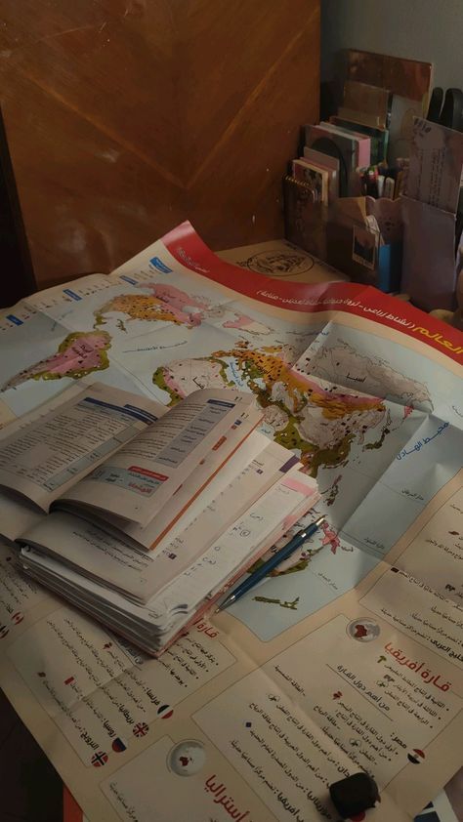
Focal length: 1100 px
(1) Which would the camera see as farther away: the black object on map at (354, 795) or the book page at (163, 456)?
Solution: book page
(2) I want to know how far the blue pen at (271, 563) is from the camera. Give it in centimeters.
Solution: 101.3
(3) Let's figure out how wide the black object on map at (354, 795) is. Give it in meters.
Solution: 0.035
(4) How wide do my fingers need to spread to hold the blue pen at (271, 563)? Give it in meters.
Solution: 0.010
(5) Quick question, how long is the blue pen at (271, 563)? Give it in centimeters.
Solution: 13.3
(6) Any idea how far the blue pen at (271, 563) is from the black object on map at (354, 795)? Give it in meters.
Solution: 0.249
